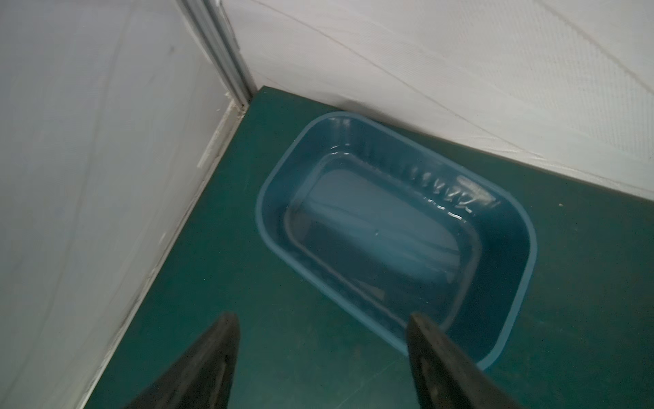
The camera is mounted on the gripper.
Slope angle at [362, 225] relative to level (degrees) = 1 deg
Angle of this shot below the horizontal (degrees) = 72 deg
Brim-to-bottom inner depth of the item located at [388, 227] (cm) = 6.2 cm
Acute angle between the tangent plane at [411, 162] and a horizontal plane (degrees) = 86 deg
